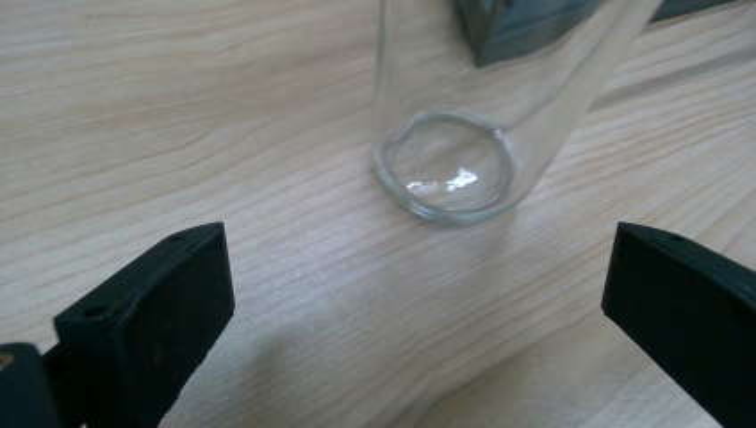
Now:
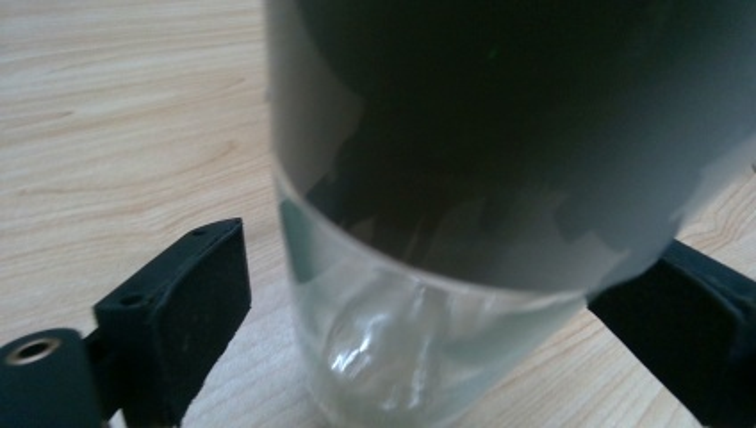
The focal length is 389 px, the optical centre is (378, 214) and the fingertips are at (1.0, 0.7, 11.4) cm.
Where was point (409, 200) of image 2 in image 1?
out of view
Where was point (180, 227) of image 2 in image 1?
[242, 49]
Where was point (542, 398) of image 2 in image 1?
[612, 201]
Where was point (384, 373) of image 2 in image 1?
[448, 176]
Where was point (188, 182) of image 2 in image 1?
[245, 13]
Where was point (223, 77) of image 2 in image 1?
out of view
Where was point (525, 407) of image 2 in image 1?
[593, 207]
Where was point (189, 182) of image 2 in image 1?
[247, 13]
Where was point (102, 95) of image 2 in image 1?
out of view
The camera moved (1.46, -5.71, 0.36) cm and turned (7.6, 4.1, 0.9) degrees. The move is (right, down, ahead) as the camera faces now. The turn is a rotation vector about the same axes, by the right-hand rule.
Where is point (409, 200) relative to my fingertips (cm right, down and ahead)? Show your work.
Same point in image 1: out of view, so can't triangulate
Depth: about 11.8 cm
Right of the camera = (x - centre x) * depth / focal length = (409 - 378) * 11.8 / 389 = 0.9 cm
Down from the camera = (y - centre y) * depth / focal length = (200 - 214) * 11.8 / 389 = -0.4 cm
From the fingertips = (right, down, depth) - fingertips = (0.9, -0.4, 11.8) - (1.0, 0.7, 11.4) = (-0.1, -1.1, 0.4) cm
Between the fingers? maybe
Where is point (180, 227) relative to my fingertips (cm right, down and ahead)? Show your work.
Same point in image 1: (242, 49)
Lens distortion: small
Corrected for the turn = (242, 49) rotated by (-7.6, -4.1, -0.9) degrees = (215, 106)
Disparity in y = 106 - 227 = -121 px
Pixels from centre = 106 - 214 = -108 px
Depth = (focal length * move down - pixels from centre * move ahead) / disparity = (389 * (-5.71) - (-108) * 0.36) / (-121) = (-2221.19 - (-38.88)) / (-121) = -2182.31 / (-121) = 18.0 cm
Right of the camera = (x - centre x) * depth / focal length = (180 - 378) * 18.0 / 389 = -9.2 cm
Down from the camera = (y - centre y) * depth / focal length = (227 - 214) * 18.0 / 389 = 0.6 cm
From the fingertips = (right, down, depth) - fingertips = (-9.2, 0.6, 18.0) - (1.0, 0.7, 11.4) = (-10.2, -0.1, 6.6) cm
Between the fingers? no
